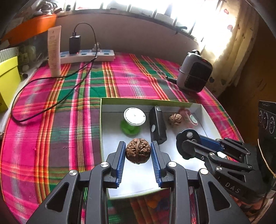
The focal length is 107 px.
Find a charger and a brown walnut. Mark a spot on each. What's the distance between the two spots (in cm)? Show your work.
Charger: at (74, 44), depth ~ 25.8 cm
Brown walnut: at (138, 153), depth ~ 10.5 cm
Difference in the image plane ~ 36.3 cm
Depth difference = 25.8 - 10.5 = 15.3 cm
Distance = sqrt(difference in the image plane**2 + depth difference**2) = sqrt(36.3**2 + 15.3**2) = 39.4 cm
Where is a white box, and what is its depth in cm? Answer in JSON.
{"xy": [204, 113], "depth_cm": 23.1}
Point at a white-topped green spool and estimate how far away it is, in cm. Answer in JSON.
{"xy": [133, 120], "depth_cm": 15.4}
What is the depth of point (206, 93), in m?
0.40
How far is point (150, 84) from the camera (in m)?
0.29
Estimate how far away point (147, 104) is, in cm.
19.8
